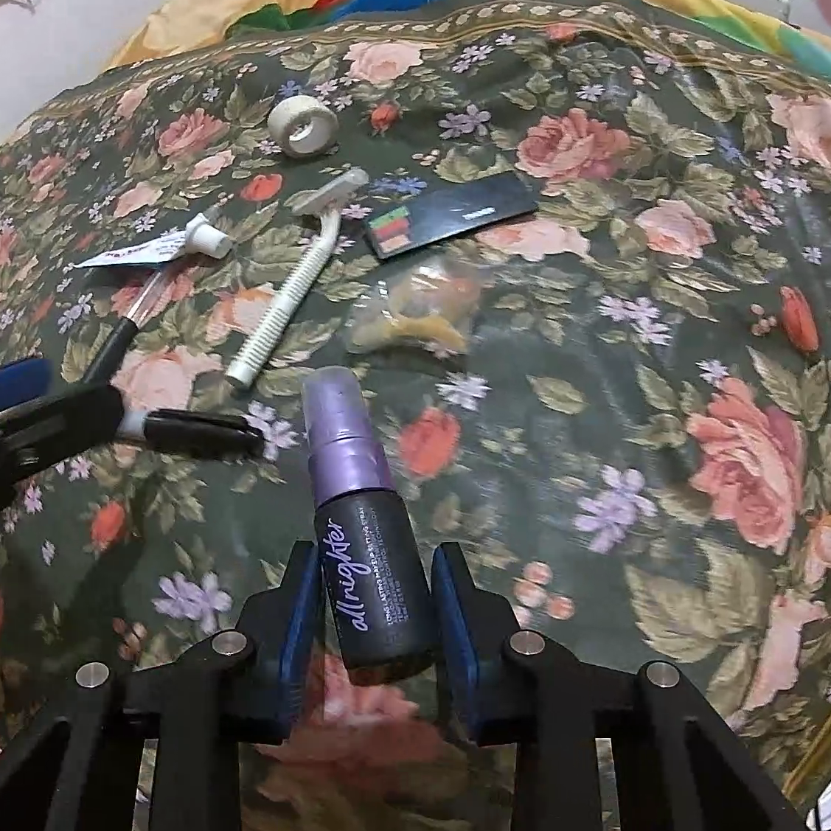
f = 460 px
Compute the depth of the purple-capped dark spray bottle in camera coordinates. Answer: 9.7 centimeters
I'm curious how wide the purple cap is. Answer: 1.8 centimeters
Give the depth of the purple cap relative to the camera. Answer: 11.8 centimeters
Let me check the distance from the floral bedspread near (697, 439) to the purple cap near (349, 459). Answer: 11.2 centimeters
